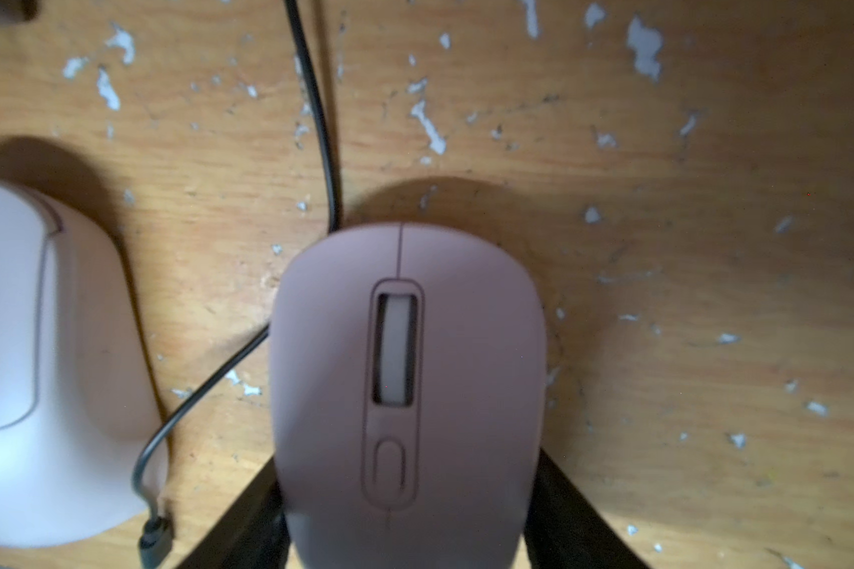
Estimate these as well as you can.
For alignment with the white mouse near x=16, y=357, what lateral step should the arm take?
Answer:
0.090 meters left
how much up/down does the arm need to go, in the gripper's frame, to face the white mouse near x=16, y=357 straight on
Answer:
0.037 meters up
